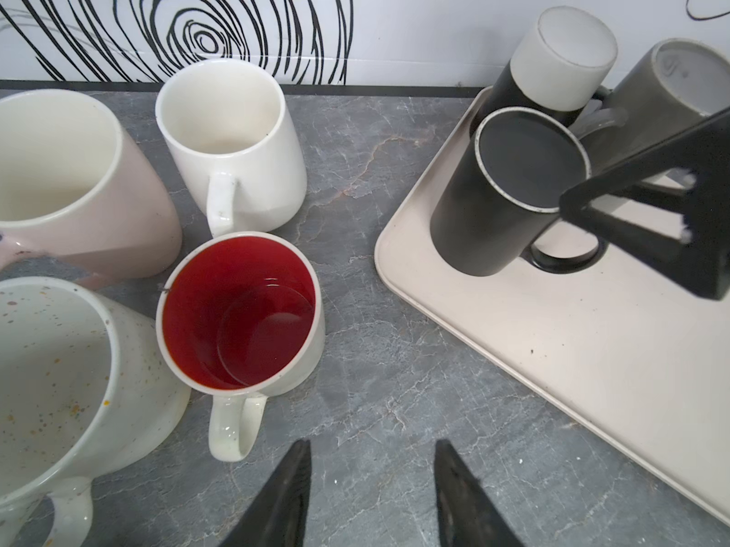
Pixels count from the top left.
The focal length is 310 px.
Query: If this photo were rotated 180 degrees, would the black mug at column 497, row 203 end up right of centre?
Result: No
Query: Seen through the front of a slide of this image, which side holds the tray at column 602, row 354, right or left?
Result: Right
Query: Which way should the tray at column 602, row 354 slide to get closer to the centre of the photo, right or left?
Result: Left
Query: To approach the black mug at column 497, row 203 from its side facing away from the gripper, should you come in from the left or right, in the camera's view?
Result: Right
